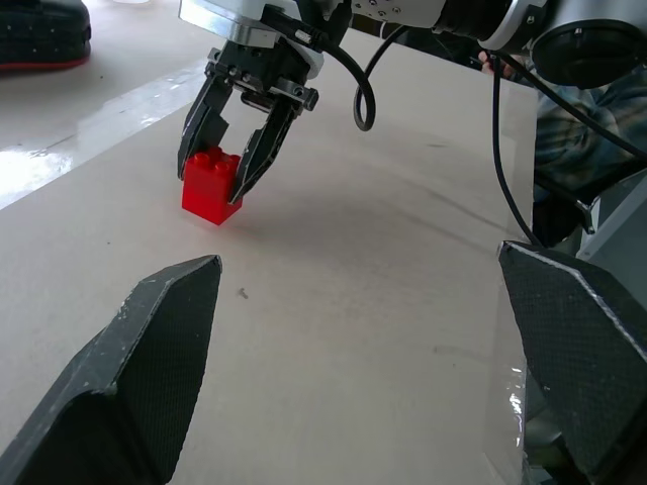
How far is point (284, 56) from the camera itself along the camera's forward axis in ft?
0.80

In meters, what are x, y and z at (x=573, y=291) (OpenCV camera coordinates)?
(0.045, 0.009, 0.071)

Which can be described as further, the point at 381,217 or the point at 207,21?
the point at 381,217

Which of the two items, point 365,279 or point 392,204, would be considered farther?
point 392,204

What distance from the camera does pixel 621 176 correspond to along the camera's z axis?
856mm

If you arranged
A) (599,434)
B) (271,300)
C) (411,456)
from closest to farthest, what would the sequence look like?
1. (599,434)
2. (411,456)
3. (271,300)

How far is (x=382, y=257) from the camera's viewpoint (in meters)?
0.29

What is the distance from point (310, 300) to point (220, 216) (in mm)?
85

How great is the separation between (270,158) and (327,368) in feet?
0.45

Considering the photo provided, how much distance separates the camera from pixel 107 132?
338mm

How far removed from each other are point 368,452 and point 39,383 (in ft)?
0.52

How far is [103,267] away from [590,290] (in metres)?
0.25

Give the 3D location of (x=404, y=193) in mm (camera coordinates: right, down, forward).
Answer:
(71, -44, 348)

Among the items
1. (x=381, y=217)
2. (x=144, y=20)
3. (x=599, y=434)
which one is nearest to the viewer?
(x=599, y=434)

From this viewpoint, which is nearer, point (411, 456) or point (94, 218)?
point (411, 456)

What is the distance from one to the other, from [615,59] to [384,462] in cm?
28.1

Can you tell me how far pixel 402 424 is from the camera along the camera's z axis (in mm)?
201

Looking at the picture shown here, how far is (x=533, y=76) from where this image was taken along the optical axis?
0.33 metres

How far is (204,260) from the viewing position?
93 millimetres

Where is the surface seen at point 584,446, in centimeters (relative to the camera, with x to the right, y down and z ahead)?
(4.5, 3.5, 6.8)

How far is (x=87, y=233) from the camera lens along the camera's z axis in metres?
0.26

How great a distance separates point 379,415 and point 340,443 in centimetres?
2.6

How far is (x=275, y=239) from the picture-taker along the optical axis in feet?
0.92
